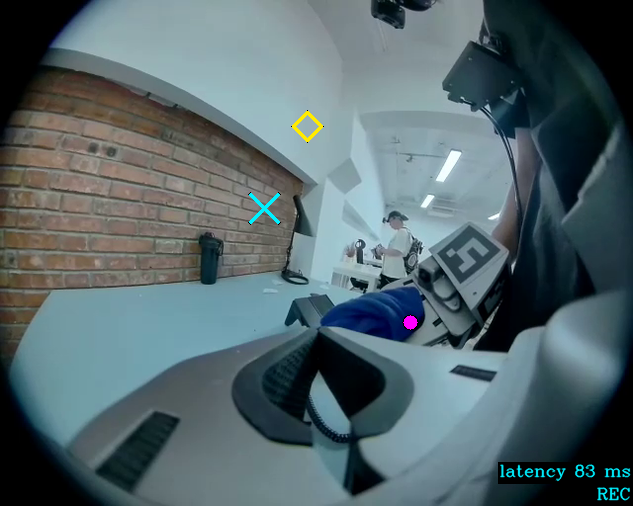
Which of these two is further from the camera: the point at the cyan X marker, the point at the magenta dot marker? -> the point at the cyan X marker
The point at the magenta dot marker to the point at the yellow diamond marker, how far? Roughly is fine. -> 43 inches
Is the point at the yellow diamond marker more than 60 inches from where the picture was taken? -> no
